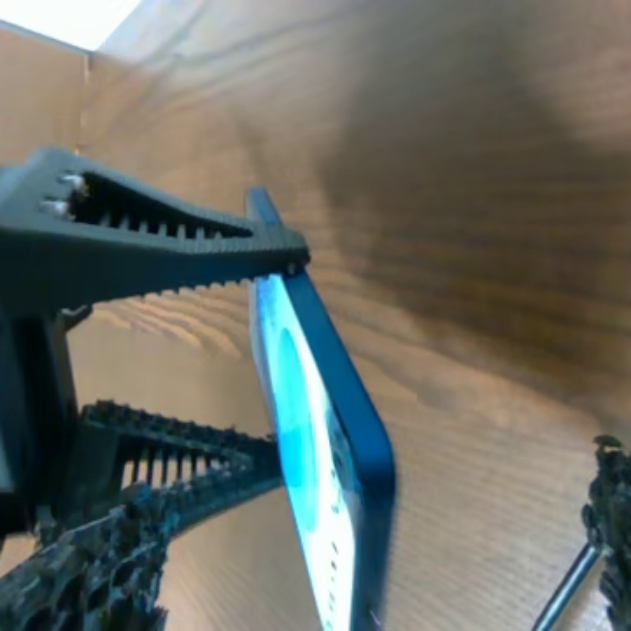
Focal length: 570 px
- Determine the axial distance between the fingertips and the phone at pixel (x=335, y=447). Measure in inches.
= 0.5
